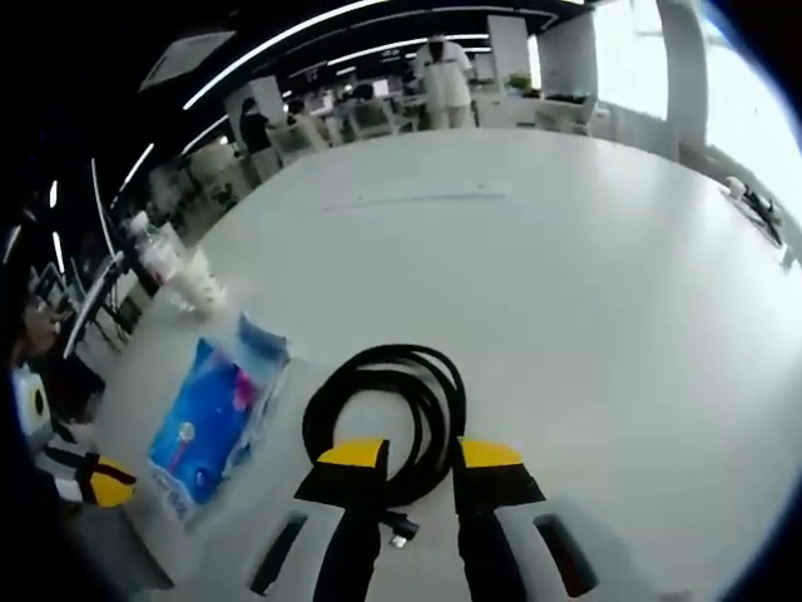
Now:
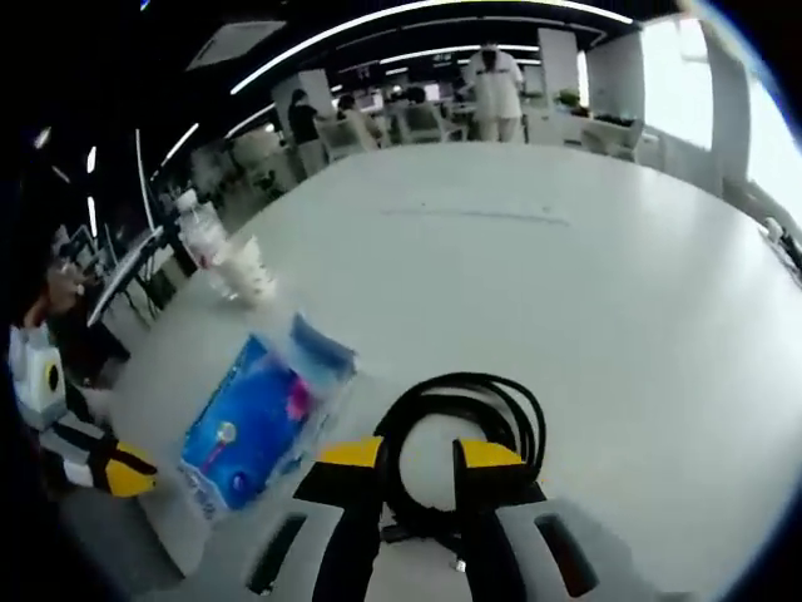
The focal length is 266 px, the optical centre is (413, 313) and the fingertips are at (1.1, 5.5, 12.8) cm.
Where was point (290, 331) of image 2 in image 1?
[236, 332]
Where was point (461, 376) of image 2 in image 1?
[389, 350]
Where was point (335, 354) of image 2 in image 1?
[272, 345]
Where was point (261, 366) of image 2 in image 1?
[210, 366]
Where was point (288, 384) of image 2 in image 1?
[233, 378]
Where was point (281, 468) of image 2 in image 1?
[232, 459]
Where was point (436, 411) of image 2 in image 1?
[368, 387]
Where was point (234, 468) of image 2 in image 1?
[196, 465]
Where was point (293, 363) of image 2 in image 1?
[238, 360]
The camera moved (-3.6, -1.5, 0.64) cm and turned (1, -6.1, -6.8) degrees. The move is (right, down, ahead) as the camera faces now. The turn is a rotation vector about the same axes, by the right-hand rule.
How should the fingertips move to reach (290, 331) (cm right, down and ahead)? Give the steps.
Match in image 1: (236, 332)
Lens distortion: too large to triangulate
Estimated depth ~ 24.1 cm
Right of the camera ~ -12.1 cm
Down from the camera ~ 1.7 cm
Offset = (right, down, depth) - fingertips = (-12.1, 1.7, 24.1) - (1.1, 5.5, 12.8) = (-13.2, -3.8, 11.3) cm
Is that point where the fingertips would close? no
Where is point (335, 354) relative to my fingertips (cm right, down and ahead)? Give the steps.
Match in image 1: (272, 345)
Lens distortion: too large to triangulate
Estimated depth ~ 19.6 cm
Right of the camera ~ -6.0 cm
Down from the camera ~ 3.1 cm
Offset = (right, down, depth) - fingertips = (-6.0, 3.1, 19.6) - (1.1, 5.5, 12.8) = (-7.1, -2.4, 6.8) cm
Is that point where the fingertips would close? no
